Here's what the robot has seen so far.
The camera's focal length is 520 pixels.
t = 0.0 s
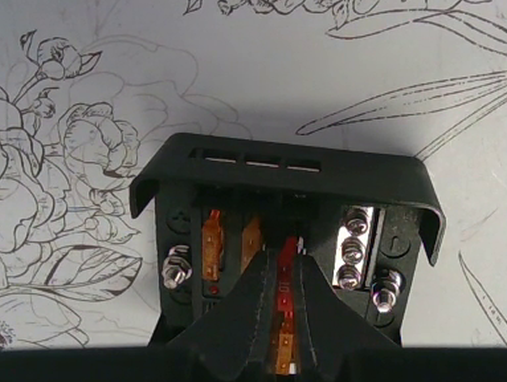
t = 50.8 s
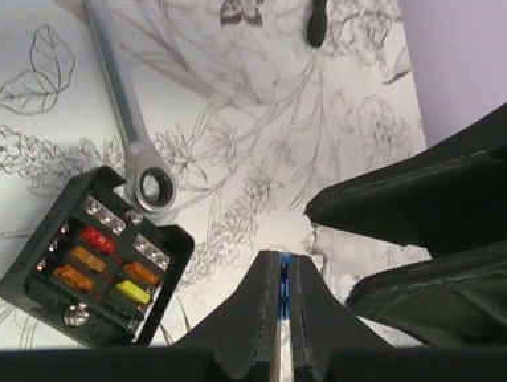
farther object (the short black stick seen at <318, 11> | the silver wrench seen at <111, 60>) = The short black stick
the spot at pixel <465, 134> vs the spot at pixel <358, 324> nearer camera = The spot at pixel <358, 324>
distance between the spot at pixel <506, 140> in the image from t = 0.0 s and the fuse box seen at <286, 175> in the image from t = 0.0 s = 0.072 meters
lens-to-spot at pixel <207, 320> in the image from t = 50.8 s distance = 0.095 meters
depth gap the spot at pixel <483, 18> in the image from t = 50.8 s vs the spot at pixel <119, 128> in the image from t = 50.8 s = 0.362 meters
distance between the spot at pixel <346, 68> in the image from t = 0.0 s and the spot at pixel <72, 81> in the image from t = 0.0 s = 0.087 meters
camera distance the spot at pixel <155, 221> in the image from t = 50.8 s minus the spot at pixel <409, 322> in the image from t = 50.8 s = 0.200 meters
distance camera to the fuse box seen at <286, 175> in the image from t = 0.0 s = 0.149 meters
